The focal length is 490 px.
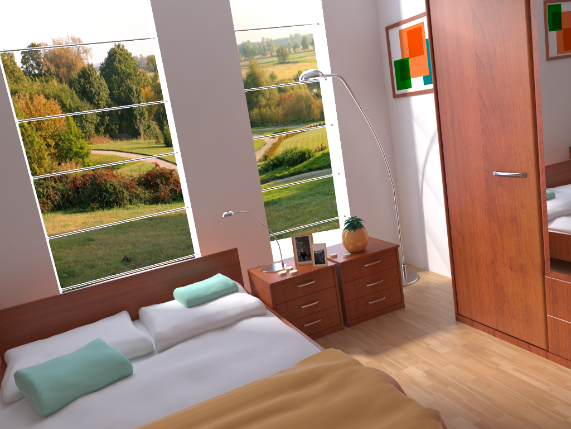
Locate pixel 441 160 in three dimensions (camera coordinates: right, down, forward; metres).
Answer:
(0.87, -0.30, 2.74)

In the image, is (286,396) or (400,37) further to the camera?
(400,37)

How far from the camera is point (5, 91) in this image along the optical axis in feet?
9.11

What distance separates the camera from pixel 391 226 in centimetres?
397

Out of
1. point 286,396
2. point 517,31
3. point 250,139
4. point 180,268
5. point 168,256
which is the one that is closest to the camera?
point 286,396

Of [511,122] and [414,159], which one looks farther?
[414,159]

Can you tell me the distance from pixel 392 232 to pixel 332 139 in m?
0.90

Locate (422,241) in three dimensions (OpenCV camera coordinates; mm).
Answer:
(1057, 209, 3820)

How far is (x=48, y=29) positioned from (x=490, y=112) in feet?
13.5

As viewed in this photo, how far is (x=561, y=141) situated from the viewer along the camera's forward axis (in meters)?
2.06

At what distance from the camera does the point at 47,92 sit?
470 centimetres

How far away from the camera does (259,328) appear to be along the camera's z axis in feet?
8.18

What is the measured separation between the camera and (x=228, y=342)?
95.9 inches

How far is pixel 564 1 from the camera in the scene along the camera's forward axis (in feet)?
6.30

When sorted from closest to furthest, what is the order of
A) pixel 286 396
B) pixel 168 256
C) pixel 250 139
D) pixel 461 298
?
pixel 286 396
pixel 461 298
pixel 250 139
pixel 168 256

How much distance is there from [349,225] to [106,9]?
136 inches

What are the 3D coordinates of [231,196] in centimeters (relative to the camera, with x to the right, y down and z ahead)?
(-37, -12, 339)

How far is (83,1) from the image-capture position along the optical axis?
475 cm

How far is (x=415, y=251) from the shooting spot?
12.9 feet

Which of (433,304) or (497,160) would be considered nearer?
(497,160)

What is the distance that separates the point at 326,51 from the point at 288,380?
8.18 ft

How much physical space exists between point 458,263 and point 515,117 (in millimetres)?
918

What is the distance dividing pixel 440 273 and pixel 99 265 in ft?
11.0
